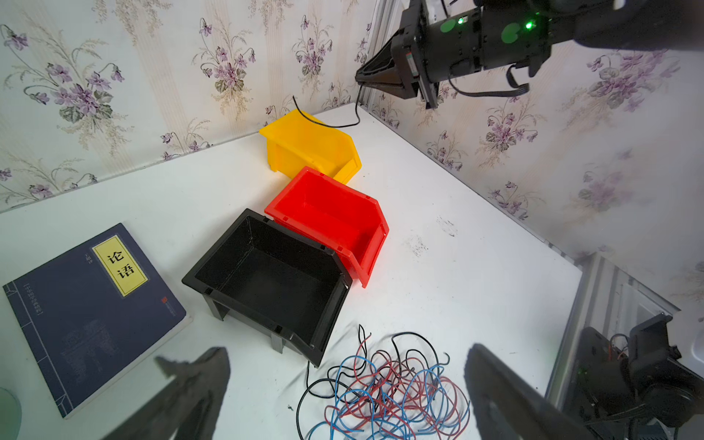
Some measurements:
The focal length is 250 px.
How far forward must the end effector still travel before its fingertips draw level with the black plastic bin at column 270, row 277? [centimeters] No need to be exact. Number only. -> 23
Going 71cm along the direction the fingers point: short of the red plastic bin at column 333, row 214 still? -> Nope
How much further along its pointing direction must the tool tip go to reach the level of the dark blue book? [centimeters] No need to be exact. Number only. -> 16
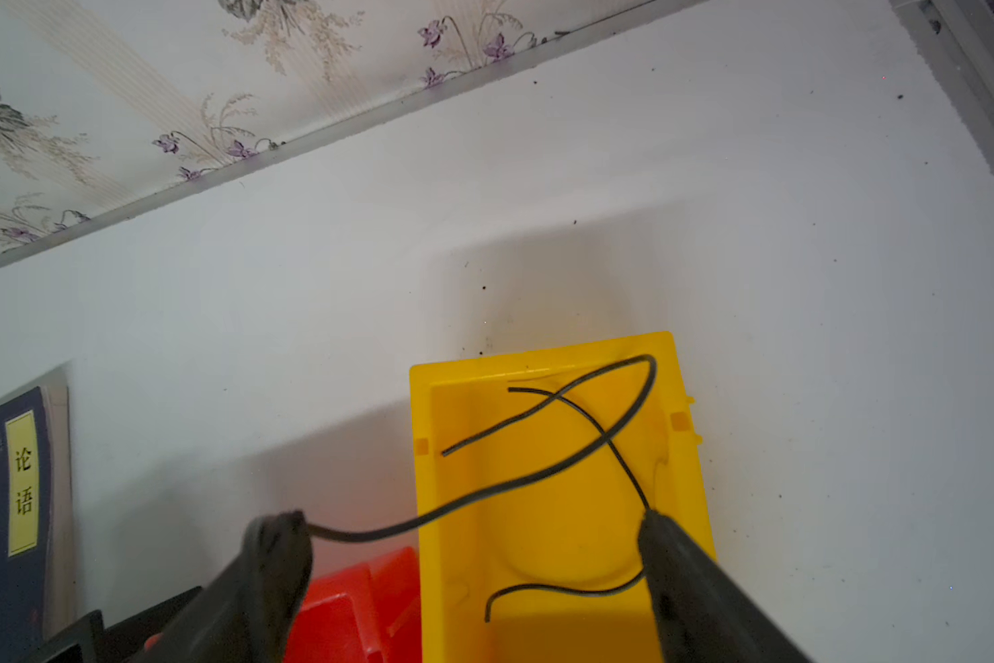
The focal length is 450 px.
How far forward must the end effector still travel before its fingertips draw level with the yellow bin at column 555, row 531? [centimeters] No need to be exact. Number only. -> 11
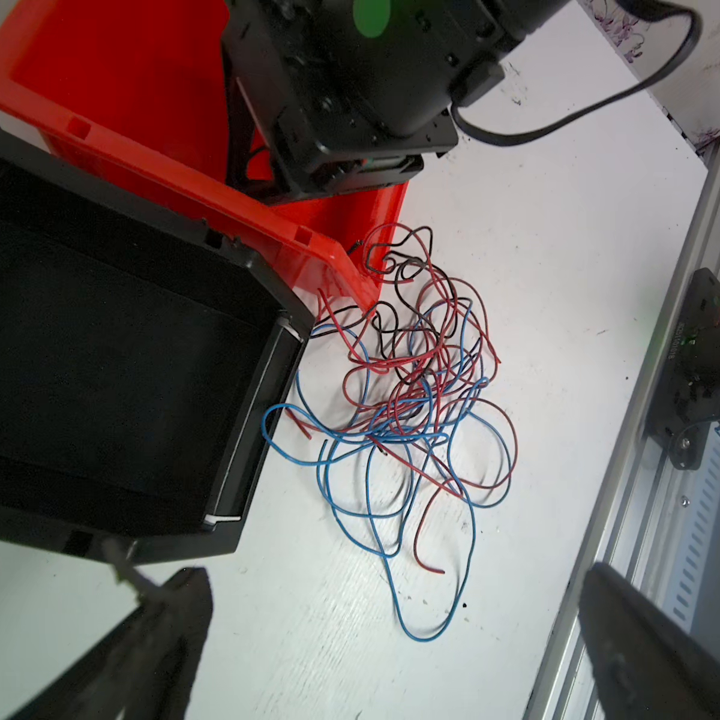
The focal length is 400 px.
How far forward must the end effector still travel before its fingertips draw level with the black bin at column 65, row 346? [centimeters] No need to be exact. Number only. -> 12
